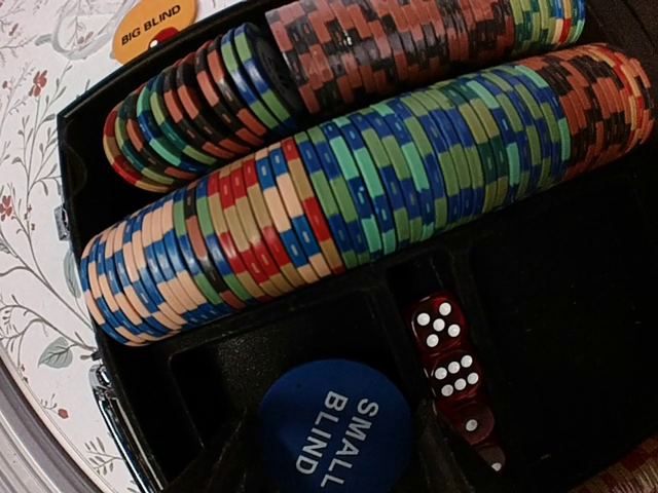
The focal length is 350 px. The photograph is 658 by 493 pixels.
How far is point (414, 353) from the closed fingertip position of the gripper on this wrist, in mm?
31

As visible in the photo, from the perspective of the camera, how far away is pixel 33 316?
0.442 feet

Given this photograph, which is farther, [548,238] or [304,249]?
[548,238]

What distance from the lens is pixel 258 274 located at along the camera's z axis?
0.265ft

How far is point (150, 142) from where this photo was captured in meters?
0.090

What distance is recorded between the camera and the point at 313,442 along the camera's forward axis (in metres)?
0.086

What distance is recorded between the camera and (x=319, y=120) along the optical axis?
0.095 meters

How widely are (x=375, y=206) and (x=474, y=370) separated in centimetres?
5.9

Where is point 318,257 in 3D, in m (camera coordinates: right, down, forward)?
(-0.003, 0.003, 0.080)

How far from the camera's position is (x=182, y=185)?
0.333ft

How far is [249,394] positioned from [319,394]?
3.5 cm

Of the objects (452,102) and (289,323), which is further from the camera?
(289,323)

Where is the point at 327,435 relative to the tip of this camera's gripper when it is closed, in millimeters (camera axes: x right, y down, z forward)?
(-2, 1, -7)

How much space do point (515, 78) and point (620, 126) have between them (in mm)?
36

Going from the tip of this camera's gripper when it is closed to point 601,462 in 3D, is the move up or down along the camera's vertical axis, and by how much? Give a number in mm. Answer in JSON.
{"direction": "down", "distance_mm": 29}

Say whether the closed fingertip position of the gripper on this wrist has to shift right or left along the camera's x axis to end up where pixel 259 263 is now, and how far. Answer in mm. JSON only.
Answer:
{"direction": "left", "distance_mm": 18}

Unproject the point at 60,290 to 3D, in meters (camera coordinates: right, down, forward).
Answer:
(-0.130, 0.022, 0.133)

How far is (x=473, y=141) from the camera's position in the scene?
74 mm

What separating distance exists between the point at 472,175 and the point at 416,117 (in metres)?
0.019

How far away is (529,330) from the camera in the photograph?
10.4 cm

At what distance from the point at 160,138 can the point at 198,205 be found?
0.028m

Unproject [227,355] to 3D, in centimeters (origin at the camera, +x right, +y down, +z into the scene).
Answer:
(-3.6, 3.9, 11.5)

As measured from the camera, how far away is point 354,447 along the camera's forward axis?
8.6cm
